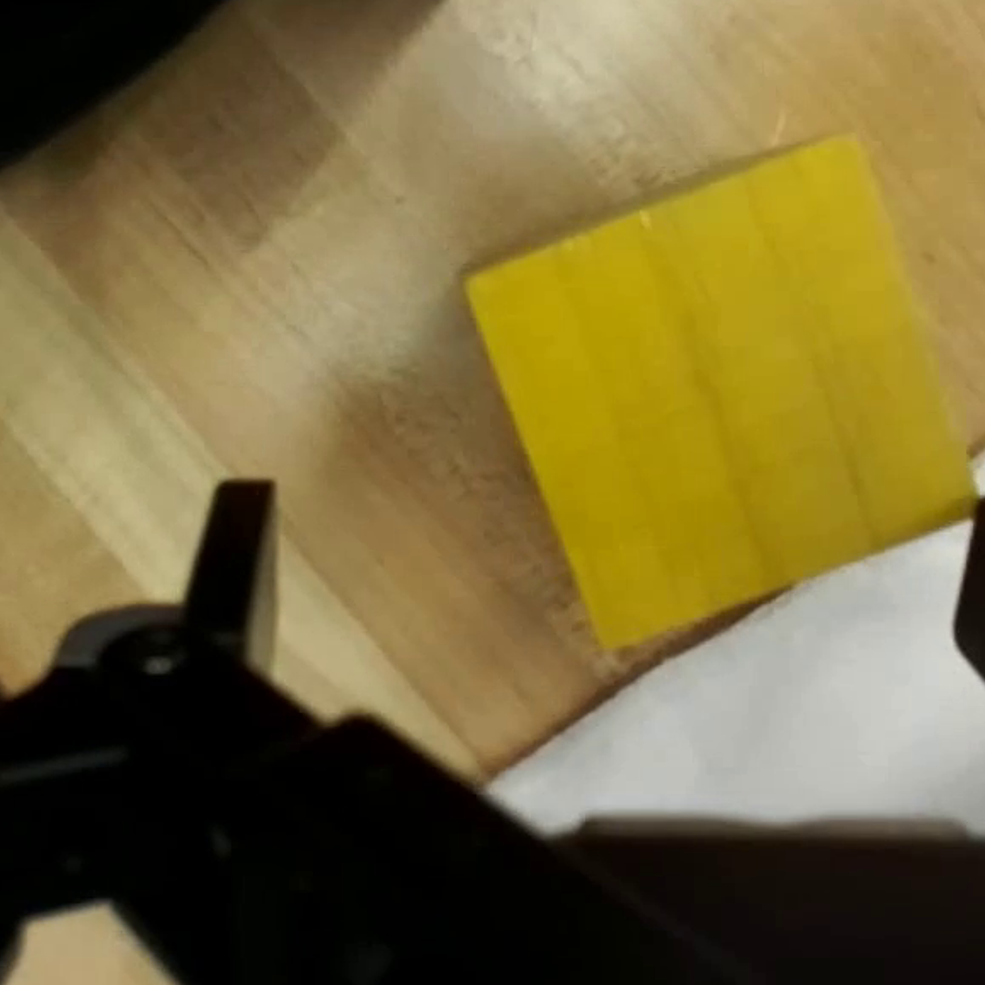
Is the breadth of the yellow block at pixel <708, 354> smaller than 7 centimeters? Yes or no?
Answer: Yes
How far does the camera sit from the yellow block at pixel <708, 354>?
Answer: Around 15.3 centimeters
